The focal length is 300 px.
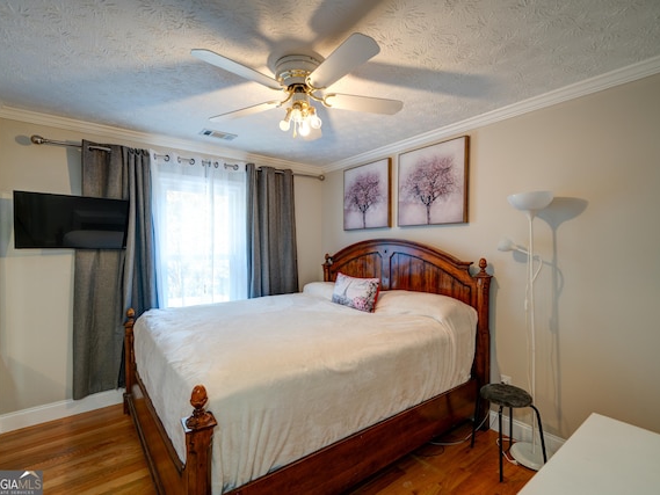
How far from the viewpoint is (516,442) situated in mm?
2212

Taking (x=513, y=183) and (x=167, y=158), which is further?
(x=167, y=158)

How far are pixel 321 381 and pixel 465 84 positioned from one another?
2066 mm

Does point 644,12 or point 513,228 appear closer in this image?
point 644,12

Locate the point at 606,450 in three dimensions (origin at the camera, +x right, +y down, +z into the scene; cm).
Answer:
(101, 74, 107)

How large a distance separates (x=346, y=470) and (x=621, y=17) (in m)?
2.63

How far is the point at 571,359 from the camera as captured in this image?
2048 millimetres

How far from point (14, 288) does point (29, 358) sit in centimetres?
61

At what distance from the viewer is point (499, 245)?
85.2 inches

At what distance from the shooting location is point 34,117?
2589 mm

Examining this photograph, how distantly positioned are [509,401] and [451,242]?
53.5 inches

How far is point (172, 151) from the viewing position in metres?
3.25

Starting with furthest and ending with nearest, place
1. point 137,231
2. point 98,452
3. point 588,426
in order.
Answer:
1. point 137,231
2. point 98,452
3. point 588,426

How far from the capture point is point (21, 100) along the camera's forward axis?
236 centimetres

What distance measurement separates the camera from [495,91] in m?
2.08

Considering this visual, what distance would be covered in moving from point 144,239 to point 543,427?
3715 millimetres

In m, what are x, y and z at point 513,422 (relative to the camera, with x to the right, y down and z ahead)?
(1.43, 1.37, 2.31)

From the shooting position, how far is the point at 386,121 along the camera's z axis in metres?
2.63

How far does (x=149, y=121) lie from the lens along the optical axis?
107 inches

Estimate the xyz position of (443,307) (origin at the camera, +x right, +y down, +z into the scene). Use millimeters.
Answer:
(880, 465, 2301)

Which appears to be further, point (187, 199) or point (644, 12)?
point (187, 199)

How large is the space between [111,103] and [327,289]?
2.46 m

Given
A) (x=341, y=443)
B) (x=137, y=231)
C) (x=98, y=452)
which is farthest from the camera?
(x=137, y=231)
